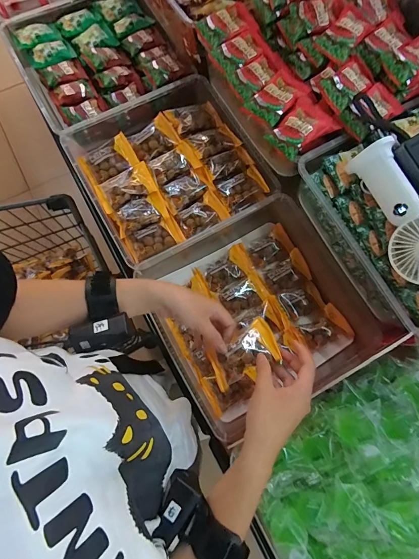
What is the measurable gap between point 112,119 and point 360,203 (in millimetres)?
475

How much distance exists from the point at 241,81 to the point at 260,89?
0.04 m

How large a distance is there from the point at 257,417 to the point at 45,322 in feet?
0.87

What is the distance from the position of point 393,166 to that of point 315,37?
25.8 cm

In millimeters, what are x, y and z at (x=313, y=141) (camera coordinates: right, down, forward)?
(157, -207, 476)

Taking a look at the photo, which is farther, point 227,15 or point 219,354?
point 227,15

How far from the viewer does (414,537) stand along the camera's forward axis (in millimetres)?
333

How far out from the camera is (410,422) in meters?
0.38

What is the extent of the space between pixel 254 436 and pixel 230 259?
319 millimetres

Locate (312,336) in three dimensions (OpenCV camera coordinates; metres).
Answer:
(0.178, 0.099, 0.546)

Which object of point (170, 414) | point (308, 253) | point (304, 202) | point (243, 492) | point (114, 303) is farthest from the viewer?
point (308, 253)

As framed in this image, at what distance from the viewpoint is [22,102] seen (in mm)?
1660

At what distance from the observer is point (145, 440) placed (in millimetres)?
276

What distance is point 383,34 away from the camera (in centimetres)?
48.4

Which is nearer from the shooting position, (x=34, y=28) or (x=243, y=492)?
(x=243, y=492)

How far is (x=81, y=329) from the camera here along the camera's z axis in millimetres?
368

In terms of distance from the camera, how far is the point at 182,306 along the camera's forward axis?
1.299 ft

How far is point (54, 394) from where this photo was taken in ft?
0.73

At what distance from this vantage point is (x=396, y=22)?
0.49 m

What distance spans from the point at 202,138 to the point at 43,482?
1.819 feet

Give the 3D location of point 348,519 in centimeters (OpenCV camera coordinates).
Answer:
(15.6, 26.9, 35.5)

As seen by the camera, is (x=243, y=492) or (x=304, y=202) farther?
(x=304, y=202)

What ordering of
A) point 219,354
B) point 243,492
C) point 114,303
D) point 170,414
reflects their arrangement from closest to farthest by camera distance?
point 243,492, point 114,303, point 219,354, point 170,414
